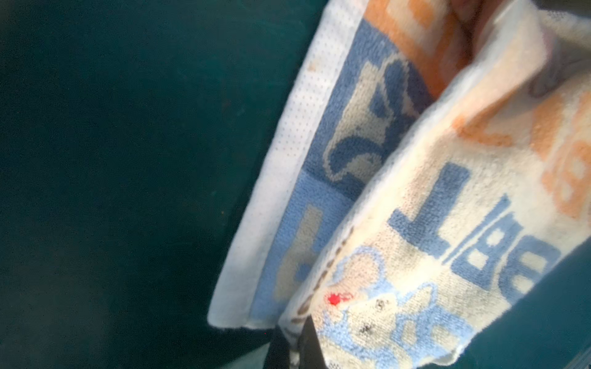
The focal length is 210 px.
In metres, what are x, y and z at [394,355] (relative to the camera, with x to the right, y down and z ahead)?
(0.057, 0.085, 0.114)

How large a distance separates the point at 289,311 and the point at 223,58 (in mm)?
91

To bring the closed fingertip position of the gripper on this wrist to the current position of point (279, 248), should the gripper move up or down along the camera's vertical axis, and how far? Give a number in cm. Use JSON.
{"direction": "up", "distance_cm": 2.8}

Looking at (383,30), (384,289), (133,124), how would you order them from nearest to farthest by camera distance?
(133,124)
(383,30)
(384,289)

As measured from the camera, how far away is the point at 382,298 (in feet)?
0.345

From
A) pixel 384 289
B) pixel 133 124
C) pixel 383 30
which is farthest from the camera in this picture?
pixel 384 289

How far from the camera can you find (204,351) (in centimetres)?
8.3

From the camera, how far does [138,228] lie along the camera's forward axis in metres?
0.067

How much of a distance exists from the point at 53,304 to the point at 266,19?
10.7 centimetres

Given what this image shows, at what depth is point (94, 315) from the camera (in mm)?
66

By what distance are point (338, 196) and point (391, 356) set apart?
0.305 feet

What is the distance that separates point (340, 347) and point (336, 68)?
0.119 metres

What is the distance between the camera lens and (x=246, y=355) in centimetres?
9.1

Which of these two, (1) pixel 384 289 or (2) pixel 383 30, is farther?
(1) pixel 384 289

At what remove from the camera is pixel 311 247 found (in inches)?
3.59

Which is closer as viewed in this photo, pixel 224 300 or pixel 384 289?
pixel 224 300

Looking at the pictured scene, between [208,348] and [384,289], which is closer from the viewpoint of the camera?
[208,348]

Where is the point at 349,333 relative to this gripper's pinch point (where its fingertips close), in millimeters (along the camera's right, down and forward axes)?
(29, 16, 9)

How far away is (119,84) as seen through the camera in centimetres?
5.8

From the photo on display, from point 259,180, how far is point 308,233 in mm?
31

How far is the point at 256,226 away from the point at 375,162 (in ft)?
0.191

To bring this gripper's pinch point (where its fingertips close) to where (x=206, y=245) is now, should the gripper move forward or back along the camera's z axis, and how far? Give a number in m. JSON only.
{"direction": "back", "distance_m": 0.018}

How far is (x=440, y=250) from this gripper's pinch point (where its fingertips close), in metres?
0.080

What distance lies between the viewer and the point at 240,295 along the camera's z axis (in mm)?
85

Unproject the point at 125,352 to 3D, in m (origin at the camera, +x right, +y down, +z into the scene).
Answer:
(-0.059, 0.053, 0.072)

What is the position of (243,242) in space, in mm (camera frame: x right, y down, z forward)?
(-19, 19, 81)

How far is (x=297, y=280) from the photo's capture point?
0.092m
